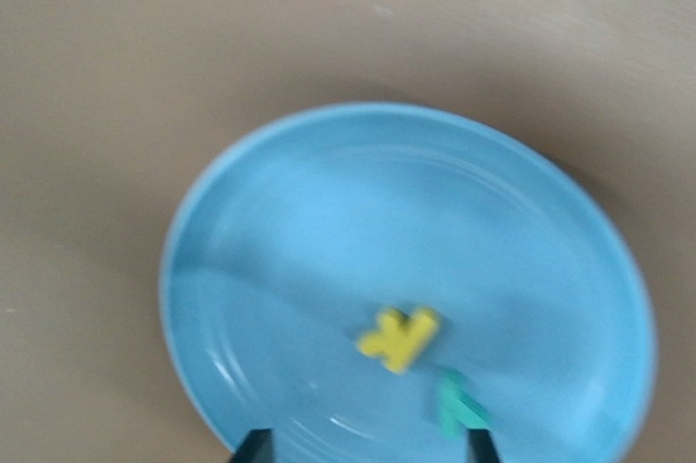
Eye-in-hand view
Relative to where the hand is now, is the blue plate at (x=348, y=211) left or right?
left
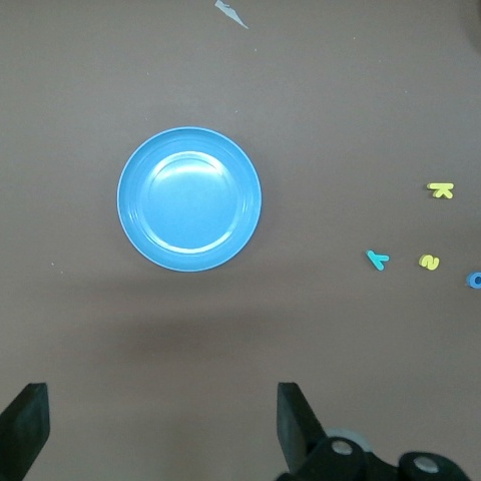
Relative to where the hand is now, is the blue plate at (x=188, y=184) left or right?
right
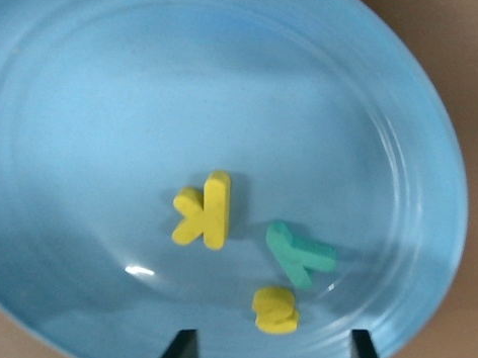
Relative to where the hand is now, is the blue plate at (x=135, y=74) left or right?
left
